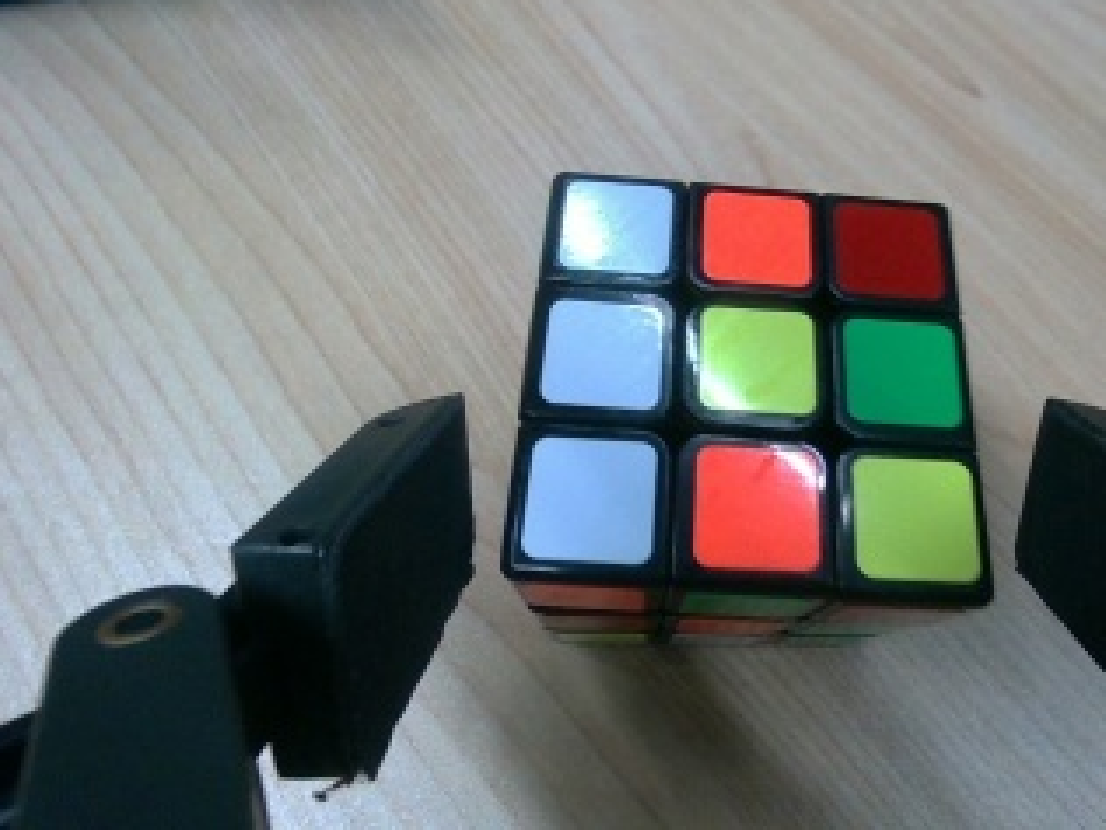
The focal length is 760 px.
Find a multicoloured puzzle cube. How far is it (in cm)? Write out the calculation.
Position in the image: (747, 502)
Endpoints: (524, 403), (971, 439)
Apparent span = sqrt((971 - 524)**2 + (439 - 403)**2) = 448 px
True span ~ 5.4 cm
Distance from the camera = focal length * true span / apparent span = 760 * 5.4 / 448 = 9.2 cm
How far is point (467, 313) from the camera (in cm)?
15.8
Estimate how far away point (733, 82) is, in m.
0.187
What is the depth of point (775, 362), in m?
0.094
